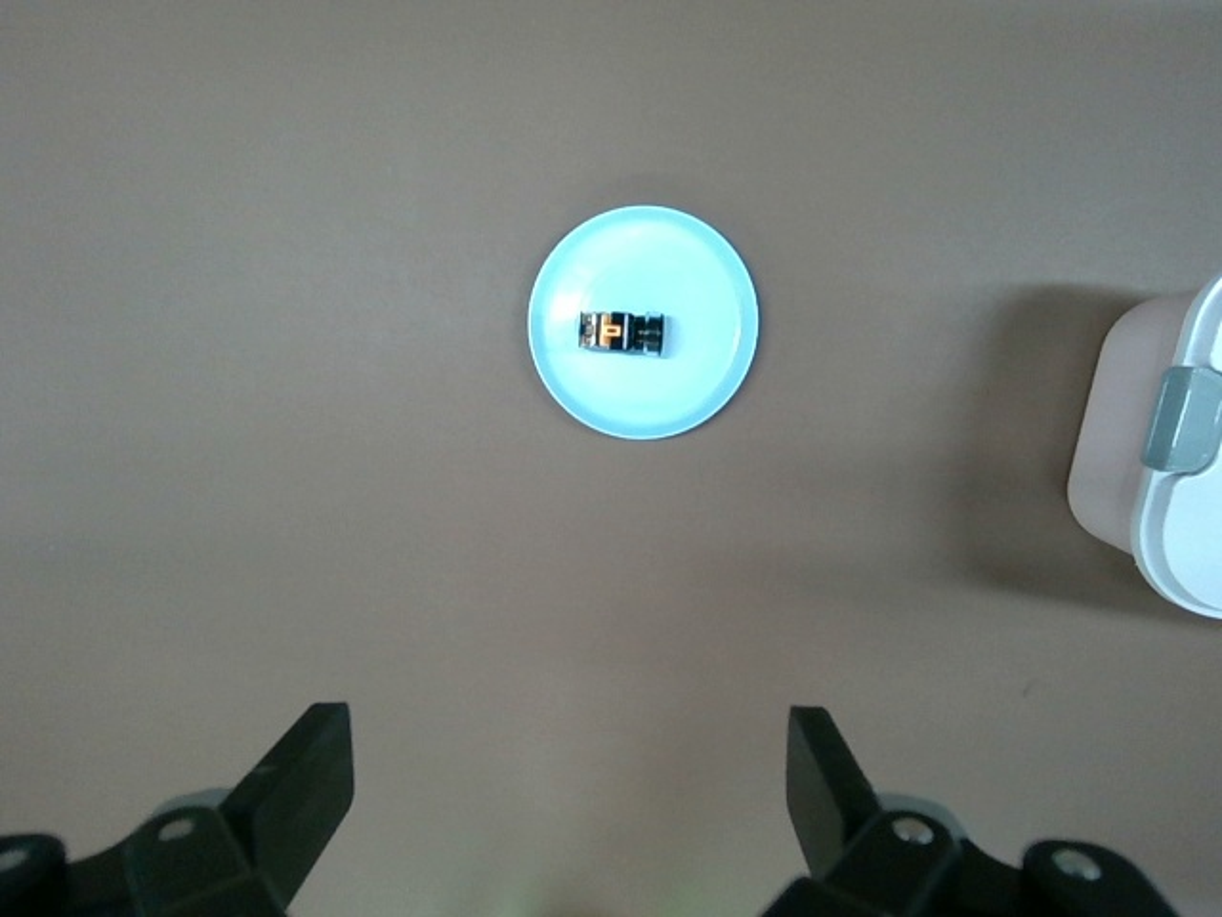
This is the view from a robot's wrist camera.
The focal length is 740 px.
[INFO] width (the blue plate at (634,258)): 7.3 inches
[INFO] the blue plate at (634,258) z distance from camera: 23.7 inches
